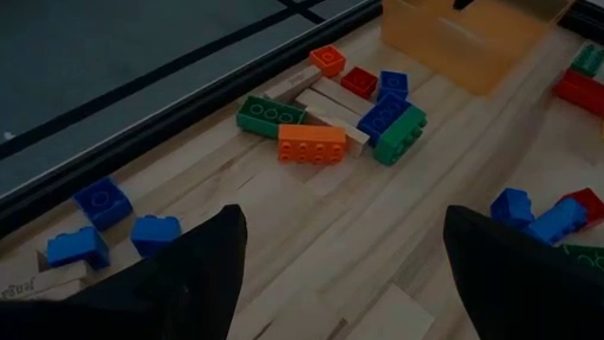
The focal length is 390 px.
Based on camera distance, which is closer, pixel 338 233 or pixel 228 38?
pixel 338 233

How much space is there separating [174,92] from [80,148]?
1.388 feet

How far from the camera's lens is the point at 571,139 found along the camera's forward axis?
0.434m

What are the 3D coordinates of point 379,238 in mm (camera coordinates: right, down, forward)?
(69, 61, 342)

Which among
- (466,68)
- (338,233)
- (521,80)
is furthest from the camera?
(521,80)

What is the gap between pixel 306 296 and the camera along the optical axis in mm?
307

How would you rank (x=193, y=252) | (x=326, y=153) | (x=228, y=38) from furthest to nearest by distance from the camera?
(x=228, y=38)
(x=326, y=153)
(x=193, y=252)

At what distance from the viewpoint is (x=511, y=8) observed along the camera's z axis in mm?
603

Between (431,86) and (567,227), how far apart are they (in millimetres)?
224

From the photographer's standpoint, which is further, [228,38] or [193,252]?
[228,38]

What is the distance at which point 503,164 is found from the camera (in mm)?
404

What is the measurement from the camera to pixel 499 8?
60.1cm

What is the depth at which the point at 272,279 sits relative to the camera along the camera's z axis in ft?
1.029

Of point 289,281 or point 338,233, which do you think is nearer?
point 289,281

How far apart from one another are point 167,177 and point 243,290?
133 millimetres

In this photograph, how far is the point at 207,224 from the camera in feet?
0.303

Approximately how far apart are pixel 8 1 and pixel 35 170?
3.879 ft

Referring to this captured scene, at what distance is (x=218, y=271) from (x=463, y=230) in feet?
0.197

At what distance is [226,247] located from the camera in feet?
0.283

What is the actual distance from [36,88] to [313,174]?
1.692 meters

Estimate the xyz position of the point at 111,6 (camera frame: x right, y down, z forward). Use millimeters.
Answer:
(-989, -849, 1999)

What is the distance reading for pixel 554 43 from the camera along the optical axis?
0.554 m

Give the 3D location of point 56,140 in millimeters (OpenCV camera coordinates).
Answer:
(-911, -109, 1452)
